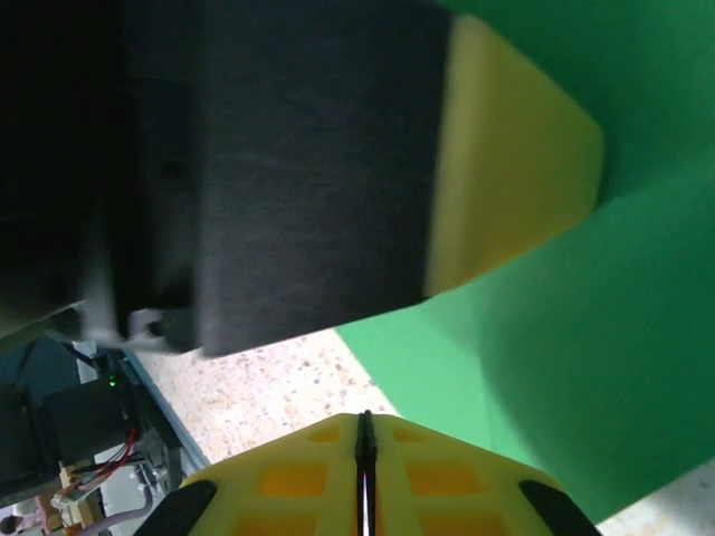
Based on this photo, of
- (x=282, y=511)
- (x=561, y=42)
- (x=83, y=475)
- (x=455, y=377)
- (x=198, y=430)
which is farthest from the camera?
(x=83, y=475)

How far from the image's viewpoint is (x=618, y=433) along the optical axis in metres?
0.09

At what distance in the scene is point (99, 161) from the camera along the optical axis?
61 mm

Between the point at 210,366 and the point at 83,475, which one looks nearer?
the point at 210,366

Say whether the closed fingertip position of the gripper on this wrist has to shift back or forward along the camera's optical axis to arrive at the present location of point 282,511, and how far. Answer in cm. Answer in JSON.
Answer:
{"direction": "back", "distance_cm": 3.6}

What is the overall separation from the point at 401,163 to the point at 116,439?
41.2cm

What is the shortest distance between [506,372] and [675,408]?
0.109 ft

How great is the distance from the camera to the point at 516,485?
6.1 centimetres

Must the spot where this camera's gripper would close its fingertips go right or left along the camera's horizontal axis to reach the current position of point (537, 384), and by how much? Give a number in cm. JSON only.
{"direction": "right", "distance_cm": 3.8}

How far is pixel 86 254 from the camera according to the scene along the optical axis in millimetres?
65

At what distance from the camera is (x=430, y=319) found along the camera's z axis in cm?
11.6

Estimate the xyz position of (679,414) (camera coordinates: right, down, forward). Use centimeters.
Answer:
(5.7, 2.5, 7.7)

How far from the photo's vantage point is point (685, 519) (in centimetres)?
8.0

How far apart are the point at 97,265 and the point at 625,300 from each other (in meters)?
0.09

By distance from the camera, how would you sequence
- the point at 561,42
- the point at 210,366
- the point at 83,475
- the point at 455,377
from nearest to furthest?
1. the point at 561,42
2. the point at 455,377
3. the point at 210,366
4. the point at 83,475

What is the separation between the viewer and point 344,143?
0.05m

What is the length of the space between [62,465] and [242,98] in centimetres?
40.0

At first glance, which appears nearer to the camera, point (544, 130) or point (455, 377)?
point (544, 130)

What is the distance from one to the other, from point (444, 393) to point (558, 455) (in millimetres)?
31

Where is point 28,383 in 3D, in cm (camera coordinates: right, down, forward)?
(-27.8, 9.3, 36.3)

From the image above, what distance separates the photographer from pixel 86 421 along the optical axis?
1.160ft

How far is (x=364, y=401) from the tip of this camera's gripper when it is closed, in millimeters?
53

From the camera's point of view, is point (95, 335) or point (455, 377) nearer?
point (95, 335)

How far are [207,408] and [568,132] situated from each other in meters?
0.26

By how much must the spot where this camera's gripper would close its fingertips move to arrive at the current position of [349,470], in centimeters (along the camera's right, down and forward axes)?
(-0.3, -0.5, -2.7)

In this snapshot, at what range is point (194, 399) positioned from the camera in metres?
0.28

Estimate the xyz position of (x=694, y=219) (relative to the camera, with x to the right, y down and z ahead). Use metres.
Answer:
(0.054, -0.009, 0.070)
